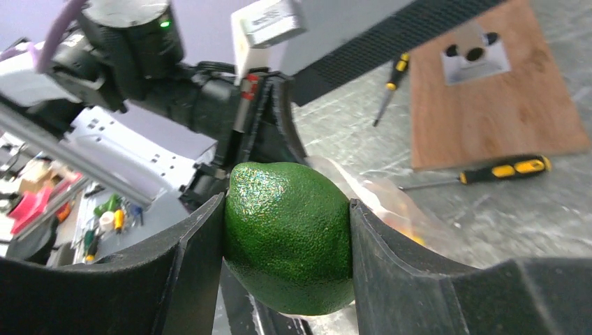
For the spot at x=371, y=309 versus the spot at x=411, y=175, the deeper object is the spot at x=411, y=175.
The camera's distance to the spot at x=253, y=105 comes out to 25.0 cm.
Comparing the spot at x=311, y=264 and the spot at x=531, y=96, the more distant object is the spot at x=531, y=96.
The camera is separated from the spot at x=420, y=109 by 55.2 cm.
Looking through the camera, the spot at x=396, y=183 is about 50.2 cm away.
